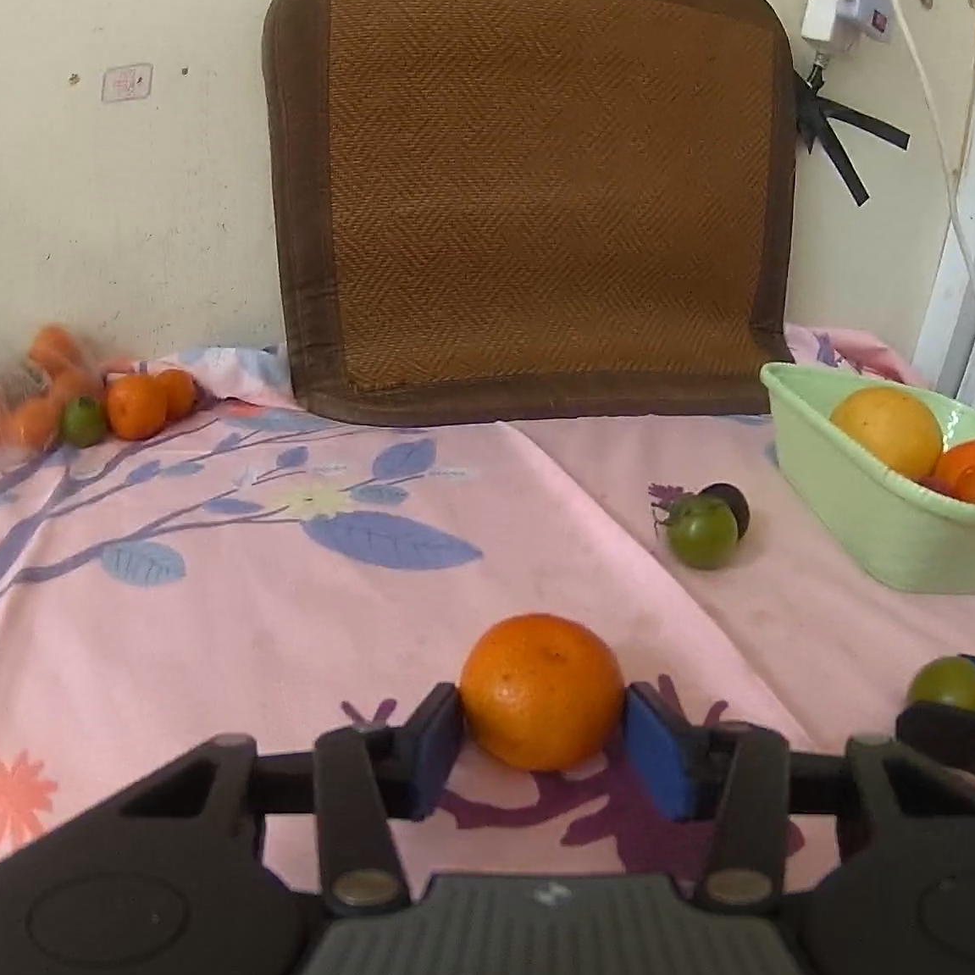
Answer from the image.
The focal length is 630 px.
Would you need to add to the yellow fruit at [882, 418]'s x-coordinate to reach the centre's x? No
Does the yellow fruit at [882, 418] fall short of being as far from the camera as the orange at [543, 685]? No
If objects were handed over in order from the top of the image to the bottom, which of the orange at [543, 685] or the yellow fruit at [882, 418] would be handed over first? The yellow fruit
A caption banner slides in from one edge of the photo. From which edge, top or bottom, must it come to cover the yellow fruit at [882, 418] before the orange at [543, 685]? Top
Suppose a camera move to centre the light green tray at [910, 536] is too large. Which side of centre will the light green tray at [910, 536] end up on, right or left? Left
